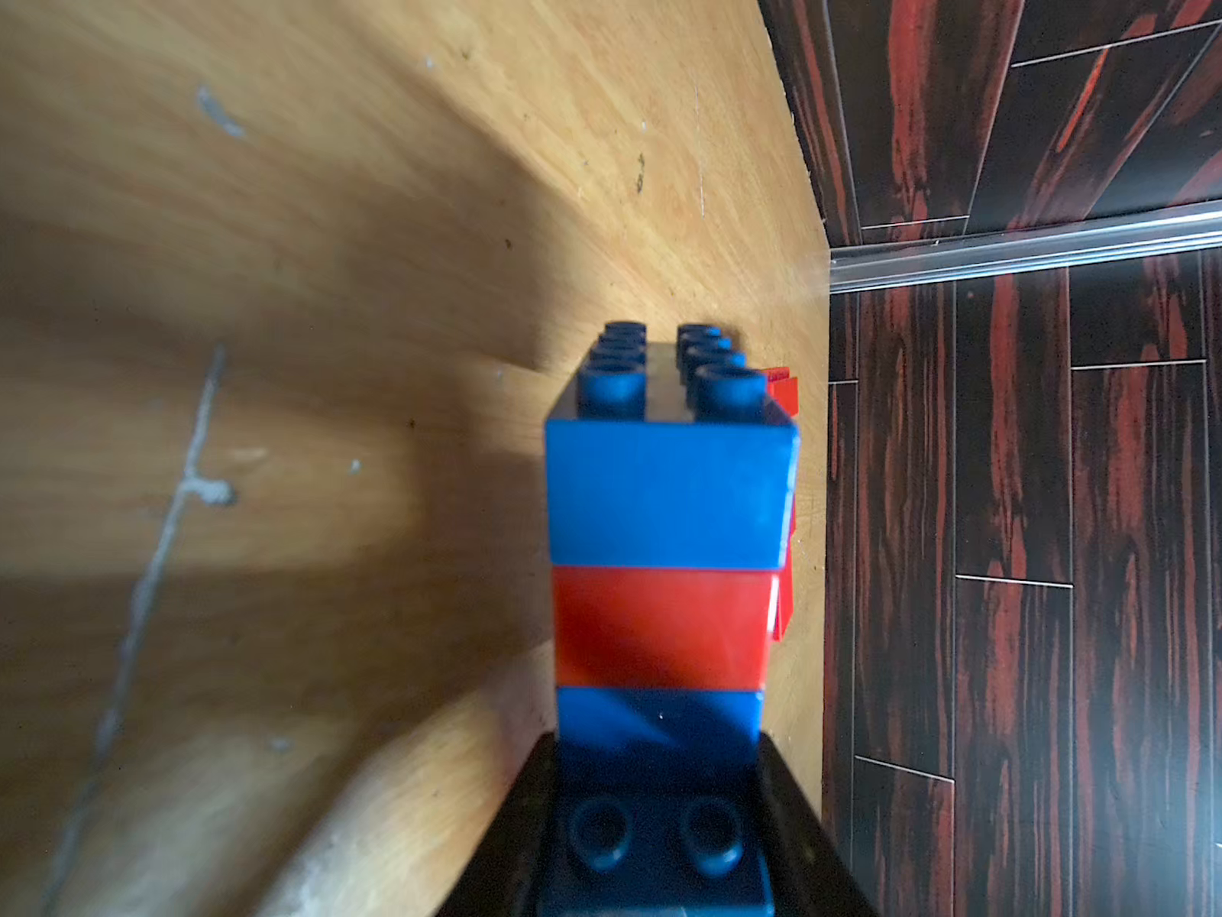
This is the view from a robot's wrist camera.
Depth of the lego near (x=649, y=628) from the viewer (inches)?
Approximately 3 in
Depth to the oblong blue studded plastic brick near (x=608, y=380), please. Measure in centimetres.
Approximately 7 cm
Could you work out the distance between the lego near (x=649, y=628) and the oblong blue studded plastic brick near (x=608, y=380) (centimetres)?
Approximately 3 cm
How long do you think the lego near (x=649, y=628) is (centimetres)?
Approximately 3 cm
